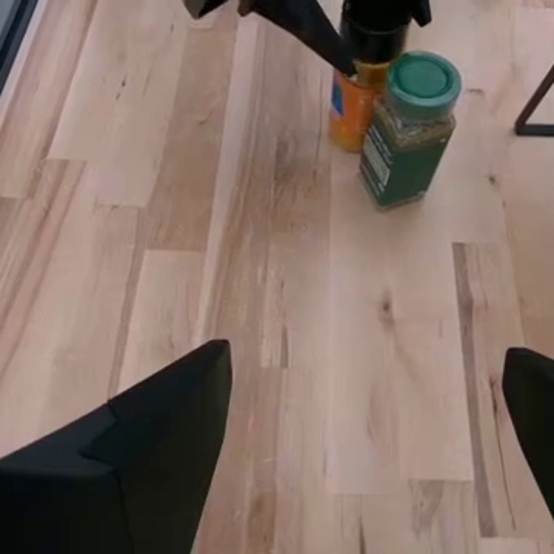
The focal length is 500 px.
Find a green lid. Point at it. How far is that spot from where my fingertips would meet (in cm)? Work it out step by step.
Where the fingertips would meet: pixel (372, 366), depth ≈ 10.9 cm
Green lid: pixel (425, 79), depth ≈ 29.2 cm
Forward = object depth - fingertip depth = 29.2 - 10.9 = 18.3 cm
Right of the fingertips ≈ 4.9 cm
Down from the fingertips ≈ -13.7 cm
Distance = √(forward² + right² + down²) = √(18.3² + 4.9² + (-13.7)²) = 23.4 cm
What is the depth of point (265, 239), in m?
0.36
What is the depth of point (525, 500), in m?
0.30
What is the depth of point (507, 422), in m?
0.32
